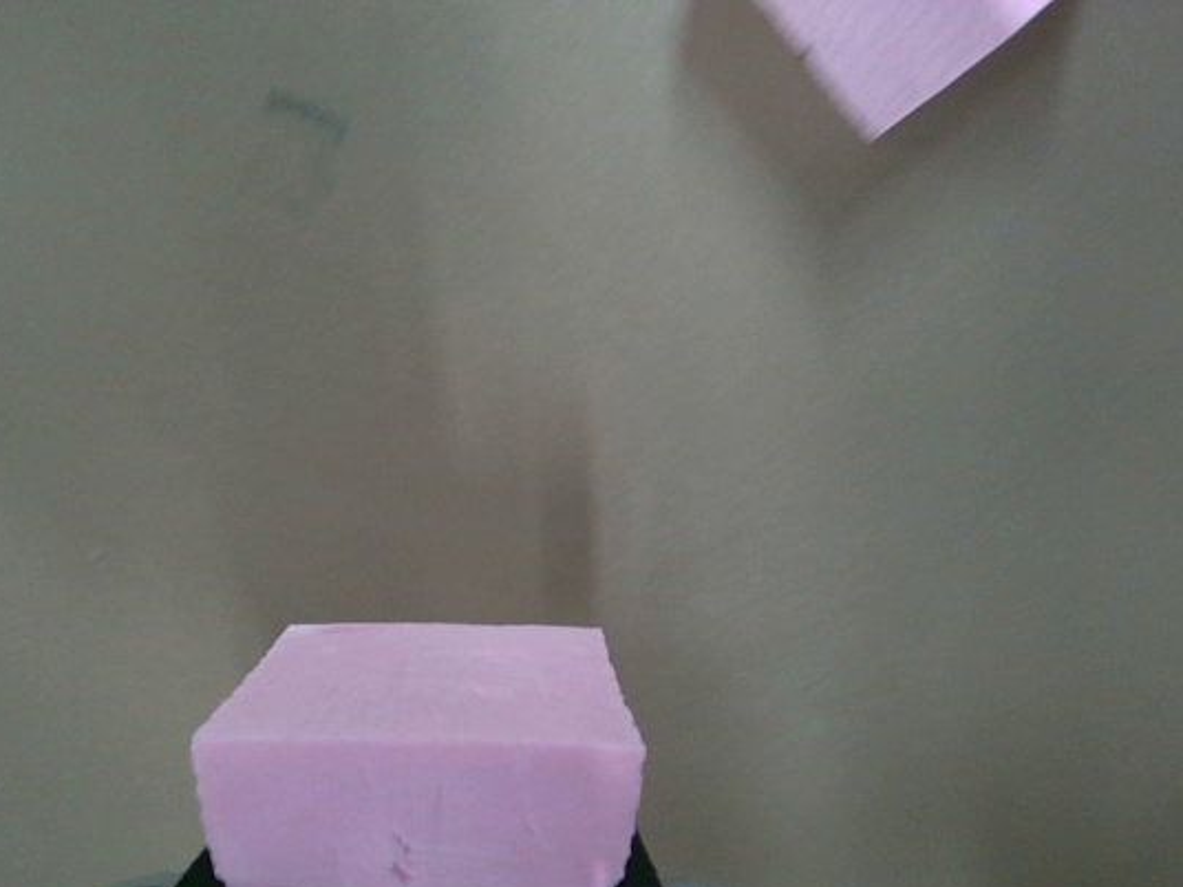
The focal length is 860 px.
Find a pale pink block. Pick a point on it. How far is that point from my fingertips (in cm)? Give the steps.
Where the fingertips would meet: pixel (434, 862), depth ≈ 16.4 cm
Pale pink block: pixel (420, 788), depth ≈ 12.4 cm
Forward = object depth - fingertip depth = 12.4 - 16.4 = -4.0 cm
Right of the fingertips ≈ 0.0 cm
Down from the fingertips ≈ -2.6 cm
Straight-line distance = sqrt(forward^2 + right^2 + down^2) = sqrt((-4.0)^2 + 0.0^2 + (-2.6)^2) = 4.8 cm
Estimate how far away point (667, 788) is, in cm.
22.3
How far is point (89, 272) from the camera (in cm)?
20.9
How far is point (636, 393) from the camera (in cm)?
20.7
